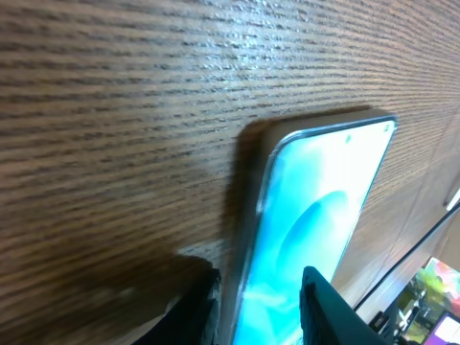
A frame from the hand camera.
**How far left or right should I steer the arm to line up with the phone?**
Right by 1.9cm.

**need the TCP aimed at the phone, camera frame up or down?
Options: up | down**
up

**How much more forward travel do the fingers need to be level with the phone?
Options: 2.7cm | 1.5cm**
1.5cm

